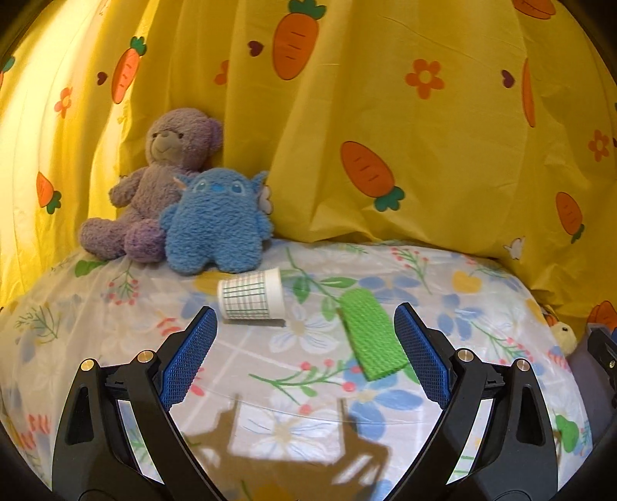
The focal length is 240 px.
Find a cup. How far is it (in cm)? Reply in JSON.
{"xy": [252, 296], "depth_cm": 26.1}
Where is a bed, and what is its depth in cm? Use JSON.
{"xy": [116, 347], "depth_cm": 20.2}
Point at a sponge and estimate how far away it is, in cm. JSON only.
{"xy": [372, 335], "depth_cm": 24.3}
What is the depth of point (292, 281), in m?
0.358
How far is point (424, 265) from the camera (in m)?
0.395
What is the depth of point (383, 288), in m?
0.360
